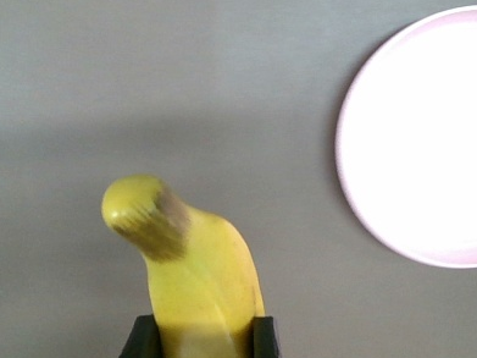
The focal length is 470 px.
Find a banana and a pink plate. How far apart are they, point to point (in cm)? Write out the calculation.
Banana: at (203, 281), depth ≈ 14.1 cm
Pink plate: at (476, 122), depth ≈ 36.3 cm
Gap across the image ≈ 20.7 cm
Depth gap = 36.3 - 14.1 = 22.2 cm
Total distance = √(gap across the image² + depth gap²) = √(20.7² + 22.2²) = 30.4 cm
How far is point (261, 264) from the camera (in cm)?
40.4
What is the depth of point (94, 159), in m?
0.394
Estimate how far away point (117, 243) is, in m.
0.407
